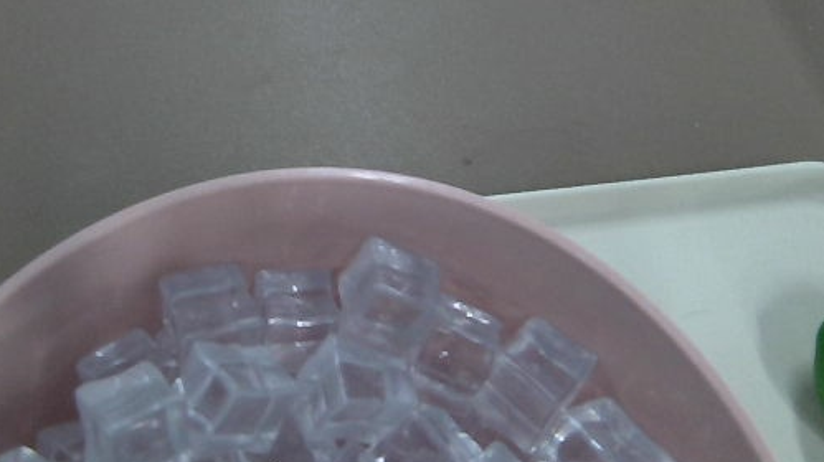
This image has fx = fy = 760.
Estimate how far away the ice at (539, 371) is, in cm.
19.7
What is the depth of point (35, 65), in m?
0.314
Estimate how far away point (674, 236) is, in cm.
29.3
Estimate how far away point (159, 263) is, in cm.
20.0
